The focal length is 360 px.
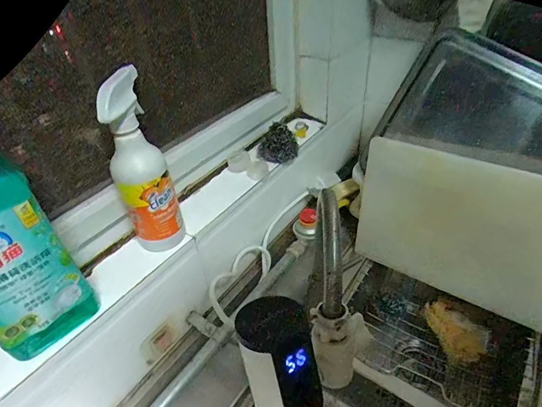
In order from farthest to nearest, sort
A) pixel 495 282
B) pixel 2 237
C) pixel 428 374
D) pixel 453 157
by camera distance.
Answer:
pixel 428 374
pixel 495 282
pixel 453 157
pixel 2 237

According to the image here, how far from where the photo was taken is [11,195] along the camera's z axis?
12.75 inches

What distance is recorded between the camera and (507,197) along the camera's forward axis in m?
0.529

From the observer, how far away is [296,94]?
0.745m

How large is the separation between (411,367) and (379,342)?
0.235 ft

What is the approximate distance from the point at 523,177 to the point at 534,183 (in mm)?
15

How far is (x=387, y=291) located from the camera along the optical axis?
758 mm

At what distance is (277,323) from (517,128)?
0.477 m

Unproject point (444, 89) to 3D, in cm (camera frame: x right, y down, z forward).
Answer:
(25.0, -16.4, 51.1)

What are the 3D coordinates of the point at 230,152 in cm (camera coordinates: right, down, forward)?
(-7.1, -8.9, 62.3)

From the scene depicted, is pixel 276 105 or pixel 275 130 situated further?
pixel 276 105

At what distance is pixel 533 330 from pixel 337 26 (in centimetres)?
64.3

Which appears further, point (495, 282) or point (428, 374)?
point (428, 374)

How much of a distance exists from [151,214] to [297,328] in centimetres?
23.7

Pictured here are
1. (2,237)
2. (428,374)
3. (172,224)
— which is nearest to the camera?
(2,237)

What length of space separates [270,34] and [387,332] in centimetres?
62.6

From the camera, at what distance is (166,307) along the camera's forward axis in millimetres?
570

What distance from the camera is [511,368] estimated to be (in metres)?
0.616

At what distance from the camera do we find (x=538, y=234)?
1.767ft

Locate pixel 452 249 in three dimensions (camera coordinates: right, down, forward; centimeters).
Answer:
(32.1, 8.2, 62.9)

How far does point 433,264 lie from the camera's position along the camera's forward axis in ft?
2.165

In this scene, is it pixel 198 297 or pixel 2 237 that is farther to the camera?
pixel 198 297

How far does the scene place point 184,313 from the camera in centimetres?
57.9
